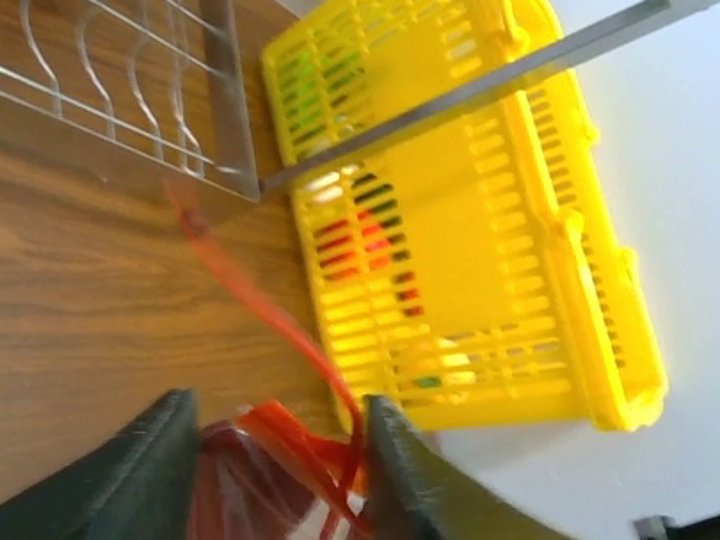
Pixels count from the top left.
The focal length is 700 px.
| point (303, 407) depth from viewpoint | 58 centimetres |
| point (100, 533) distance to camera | 8 centimetres |
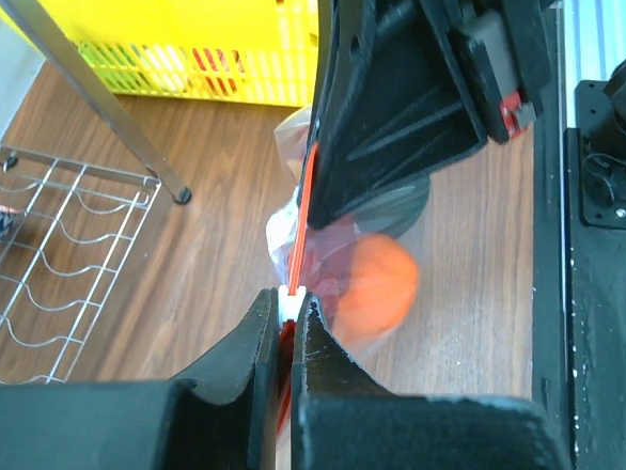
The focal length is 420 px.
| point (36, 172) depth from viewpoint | 52 centimetres |
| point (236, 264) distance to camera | 48 centimetres |
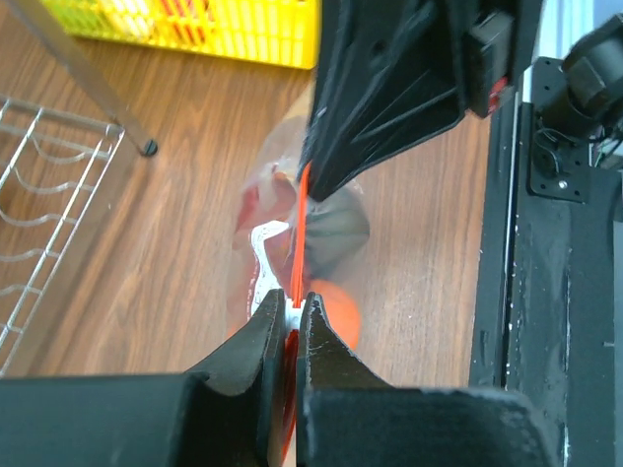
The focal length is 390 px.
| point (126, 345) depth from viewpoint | 41 centimetres |
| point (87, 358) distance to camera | 40 centimetres |
